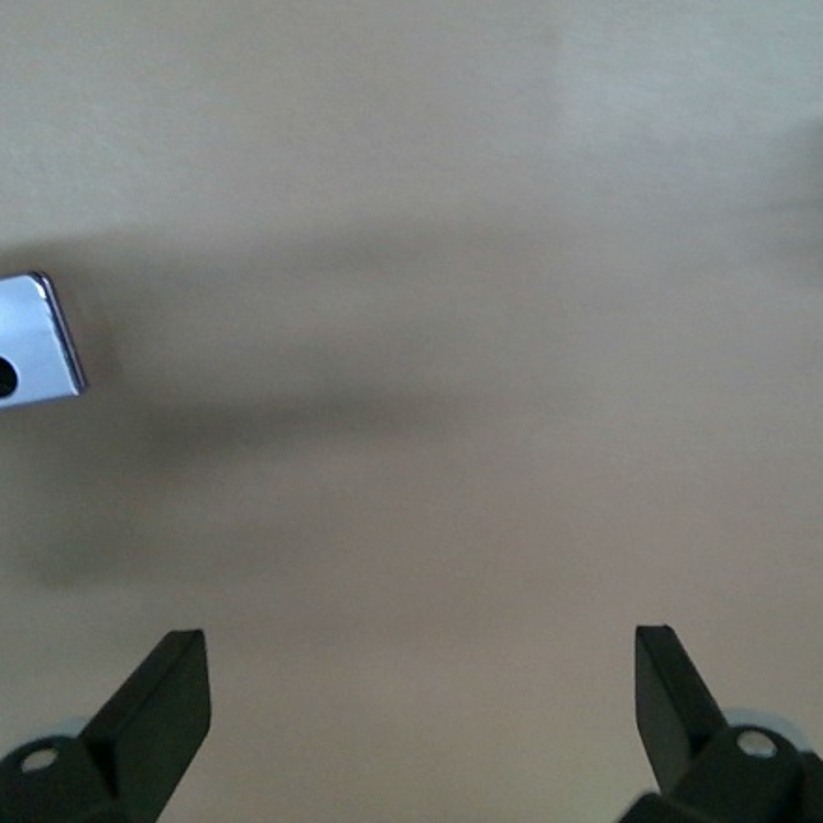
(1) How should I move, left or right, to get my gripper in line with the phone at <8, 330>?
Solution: Going by the photo, left.
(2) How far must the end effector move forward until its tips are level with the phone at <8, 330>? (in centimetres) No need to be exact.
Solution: 33 centimetres or so.
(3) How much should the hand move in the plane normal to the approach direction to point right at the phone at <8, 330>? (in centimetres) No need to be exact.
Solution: It's 30 centimetres left and 5 centimetres up.
